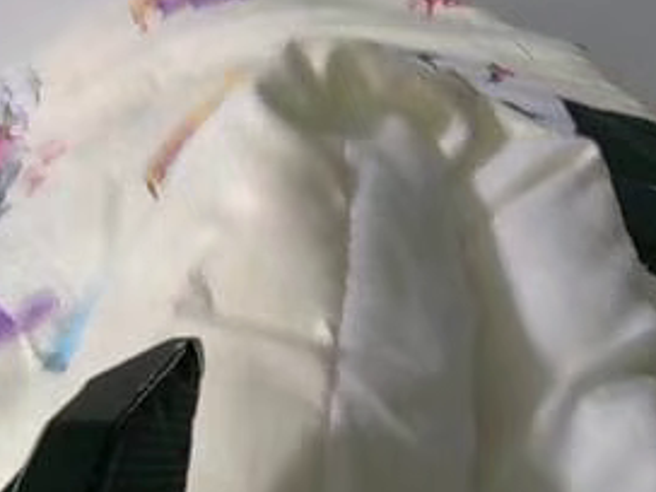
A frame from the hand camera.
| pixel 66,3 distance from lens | 0.937 m |
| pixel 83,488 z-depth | 0.084 m |
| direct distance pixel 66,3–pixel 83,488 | 0.916 m |
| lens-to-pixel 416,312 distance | 0.188 m |
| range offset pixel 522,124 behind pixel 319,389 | 0.122 m |
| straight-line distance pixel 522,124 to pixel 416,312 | 0.111 m |
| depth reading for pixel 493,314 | 0.206 m |
